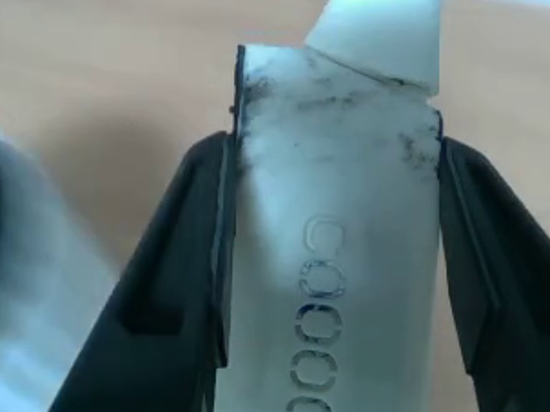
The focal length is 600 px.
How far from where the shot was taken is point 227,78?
0.554m

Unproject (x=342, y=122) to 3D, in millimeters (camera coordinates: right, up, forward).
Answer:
(15, 19, 131)

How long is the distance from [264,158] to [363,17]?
0.041 m

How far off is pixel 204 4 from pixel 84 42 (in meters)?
0.129

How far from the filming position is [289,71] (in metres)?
0.133

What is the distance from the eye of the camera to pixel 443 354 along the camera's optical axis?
0.370 meters

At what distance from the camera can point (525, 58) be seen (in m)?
0.521

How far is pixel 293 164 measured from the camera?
12.9cm

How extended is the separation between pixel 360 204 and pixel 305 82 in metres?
0.030

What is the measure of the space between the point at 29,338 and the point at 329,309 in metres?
0.151

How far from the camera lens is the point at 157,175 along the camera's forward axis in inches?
19.38

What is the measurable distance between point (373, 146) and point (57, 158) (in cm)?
43.7

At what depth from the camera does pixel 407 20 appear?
13.5 cm

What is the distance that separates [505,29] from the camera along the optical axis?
0.532m

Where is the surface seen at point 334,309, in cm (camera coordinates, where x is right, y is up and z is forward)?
(1.2, -2.1, 12.3)

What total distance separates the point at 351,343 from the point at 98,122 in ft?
1.511

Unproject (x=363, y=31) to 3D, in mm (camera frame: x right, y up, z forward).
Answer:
(20, 40, 135)

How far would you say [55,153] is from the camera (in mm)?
516
